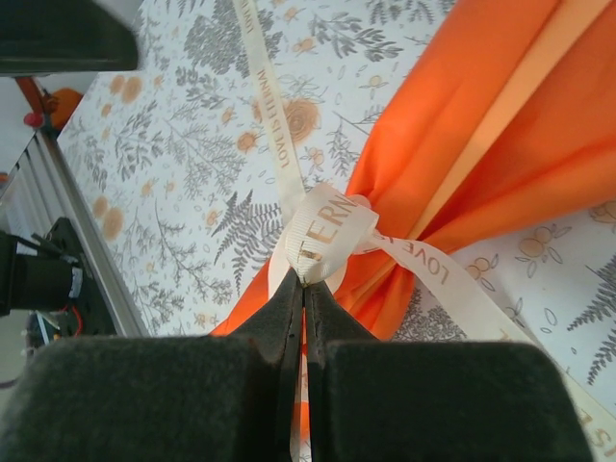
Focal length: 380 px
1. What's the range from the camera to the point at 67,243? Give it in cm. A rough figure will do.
48 cm.
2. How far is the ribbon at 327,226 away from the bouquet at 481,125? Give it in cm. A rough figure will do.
12 cm.
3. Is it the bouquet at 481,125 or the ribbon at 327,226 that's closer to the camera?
The ribbon.
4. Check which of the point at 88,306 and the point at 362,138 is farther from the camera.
The point at 88,306.
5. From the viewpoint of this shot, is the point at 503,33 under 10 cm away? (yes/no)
No.
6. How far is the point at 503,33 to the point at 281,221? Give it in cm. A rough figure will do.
20 cm.
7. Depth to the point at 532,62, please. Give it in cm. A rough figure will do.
19 cm.
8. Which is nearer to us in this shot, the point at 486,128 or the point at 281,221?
The point at 486,128.
